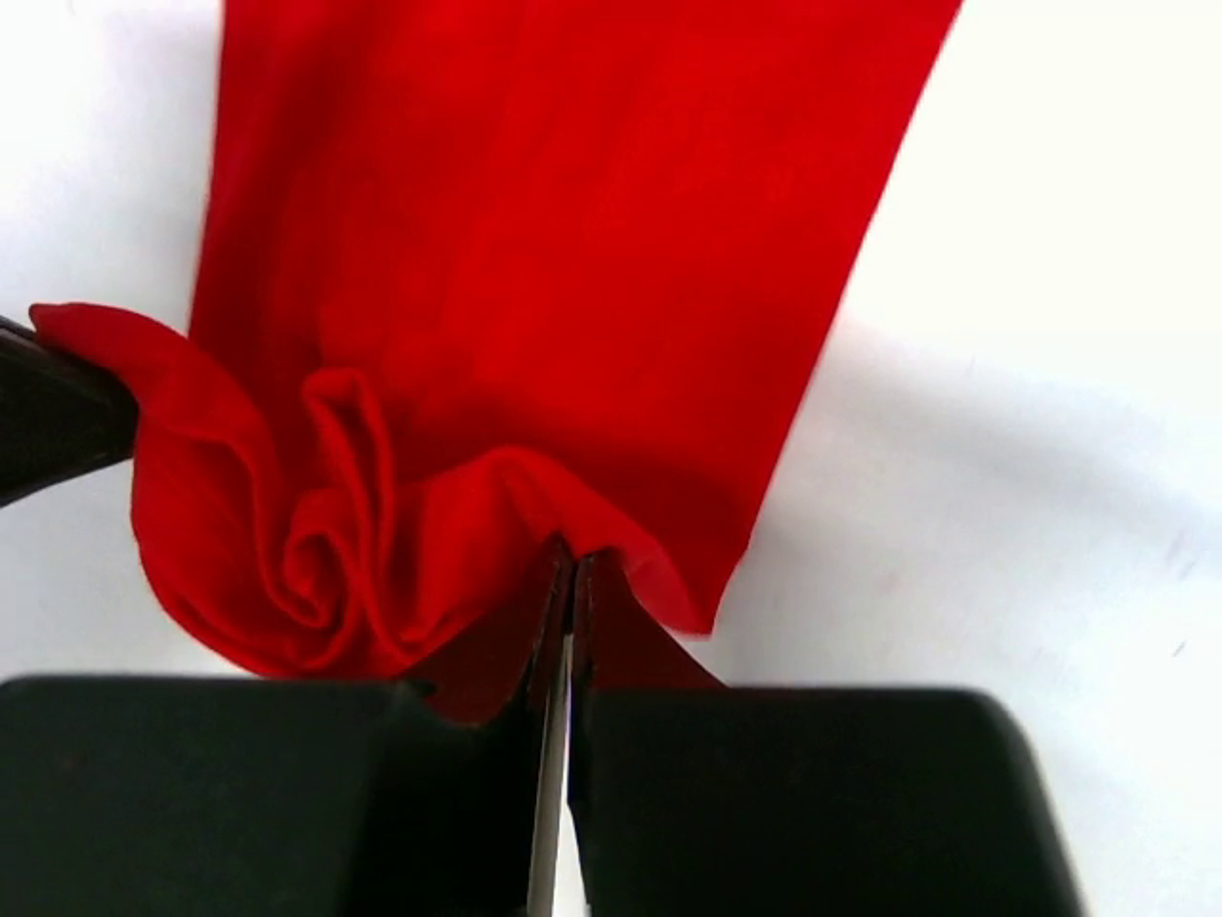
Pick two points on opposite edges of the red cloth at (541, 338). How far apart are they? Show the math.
Physical span ~ 19.6 cm
Edges: (42, 338), (823, 338)
Span in the image = 823 - 42 = 781 px
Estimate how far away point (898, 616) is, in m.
0.224
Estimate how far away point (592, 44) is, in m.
0.208
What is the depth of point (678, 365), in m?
0.220
